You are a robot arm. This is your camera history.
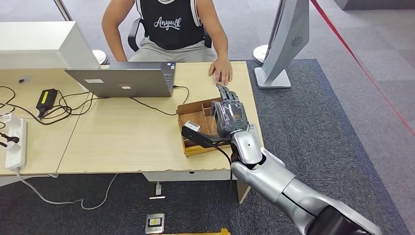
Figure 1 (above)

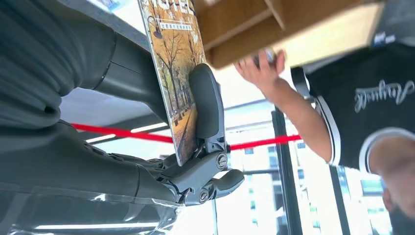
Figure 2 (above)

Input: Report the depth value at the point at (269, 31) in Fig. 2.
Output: 21 centimeters
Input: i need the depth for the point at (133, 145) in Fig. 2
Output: 373 centimeters
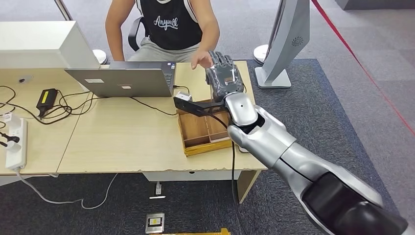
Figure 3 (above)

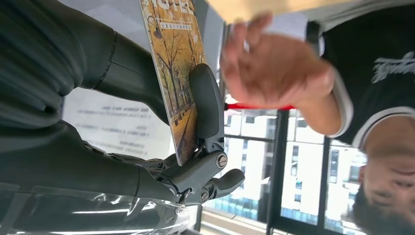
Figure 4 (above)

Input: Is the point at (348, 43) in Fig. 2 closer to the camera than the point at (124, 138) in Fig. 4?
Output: yes
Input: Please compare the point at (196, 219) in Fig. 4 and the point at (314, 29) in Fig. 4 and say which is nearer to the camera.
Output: the point at (314, 29) in Fig. 4
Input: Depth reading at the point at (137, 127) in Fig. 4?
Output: 358 centimeters
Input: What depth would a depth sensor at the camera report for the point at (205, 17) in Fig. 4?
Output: 132 centimeters
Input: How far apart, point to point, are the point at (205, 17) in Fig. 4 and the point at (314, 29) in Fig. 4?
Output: 71 centimeters
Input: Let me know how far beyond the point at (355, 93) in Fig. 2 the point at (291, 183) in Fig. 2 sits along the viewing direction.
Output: 271 centimeters
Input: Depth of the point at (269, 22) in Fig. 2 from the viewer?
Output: 21 centimeters
